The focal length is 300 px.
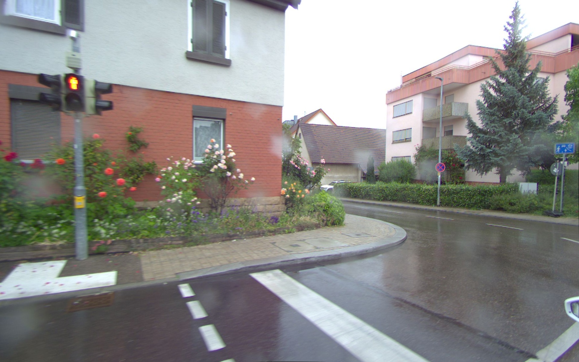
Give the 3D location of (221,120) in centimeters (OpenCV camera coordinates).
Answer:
(-197, -169, 831)

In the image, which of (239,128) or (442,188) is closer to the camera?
(239,128)

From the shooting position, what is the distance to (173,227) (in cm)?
625

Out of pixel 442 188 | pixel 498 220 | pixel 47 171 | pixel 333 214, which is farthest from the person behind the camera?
pixel 442 188

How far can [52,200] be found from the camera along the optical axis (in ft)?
21.1

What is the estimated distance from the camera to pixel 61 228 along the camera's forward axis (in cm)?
541

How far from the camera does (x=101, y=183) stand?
216 inches

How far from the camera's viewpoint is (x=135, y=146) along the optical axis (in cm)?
722

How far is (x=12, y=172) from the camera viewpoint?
15.4ft

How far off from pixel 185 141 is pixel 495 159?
17688mm

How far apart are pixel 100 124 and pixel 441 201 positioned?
63.1 ft

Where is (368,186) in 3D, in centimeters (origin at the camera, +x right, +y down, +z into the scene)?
(692, 28, 2684)

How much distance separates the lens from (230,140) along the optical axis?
27.5 feet

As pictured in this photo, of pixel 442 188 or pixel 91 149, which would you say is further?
pixel 442 188

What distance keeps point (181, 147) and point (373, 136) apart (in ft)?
135

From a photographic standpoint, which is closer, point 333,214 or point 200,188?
point 200,188

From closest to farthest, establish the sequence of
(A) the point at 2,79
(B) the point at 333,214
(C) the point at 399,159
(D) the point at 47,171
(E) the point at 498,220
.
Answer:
(D) the point at 47,171 < (A) the point at 2,79 < (B) the point at 333,214 < (E) the point at 498,220 < (C) the point at 399,159

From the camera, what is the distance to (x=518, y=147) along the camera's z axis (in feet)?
54.0

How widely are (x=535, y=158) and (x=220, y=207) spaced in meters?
18.3

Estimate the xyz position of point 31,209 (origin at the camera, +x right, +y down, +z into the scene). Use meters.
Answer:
(-4.99, 0.49, 5.70)

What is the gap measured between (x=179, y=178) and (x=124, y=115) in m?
2.11

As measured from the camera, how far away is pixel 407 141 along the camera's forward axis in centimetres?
3114

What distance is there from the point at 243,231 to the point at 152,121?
137 inches
